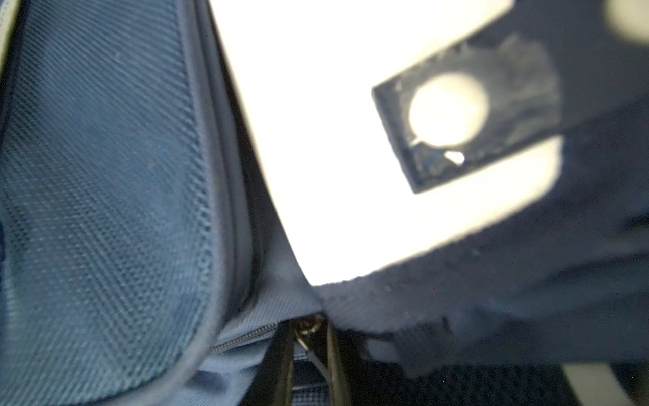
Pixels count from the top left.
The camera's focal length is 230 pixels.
Q: distance camera the spot at pixel (169, 164)
A. 0.12 m
B. 0.22 m
C. 0.06 m
A: C
Q: From the camera, how far is the spot at pixel (309, 346)?
A. 0.09 m
B. 0.04 m
A: A
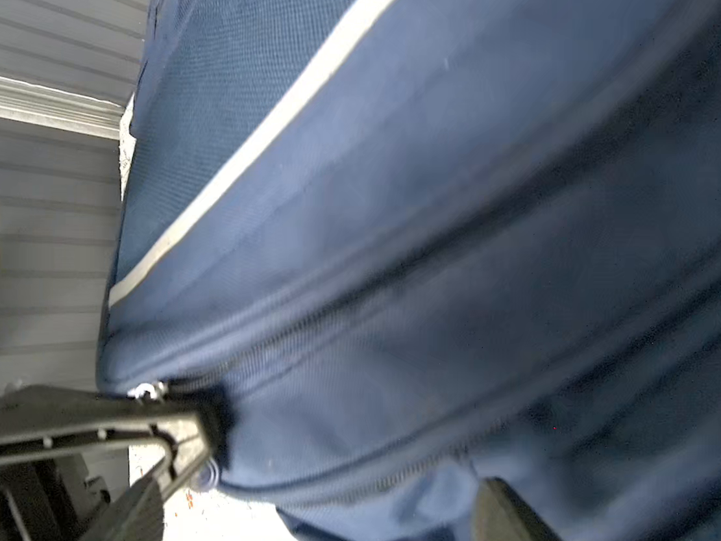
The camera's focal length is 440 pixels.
Q: distance camera the spot at pixel (257, 36)
A. 0.14 m
B. 0.60 m
C. 1.24 m
D. 0.29 m
A: A
Q: From the camera, how far is the spot at pixel (357, 227)?
A. 0.11 m
B. 0.23 m
C. 0.50 m
D. 0.05 m
A: A
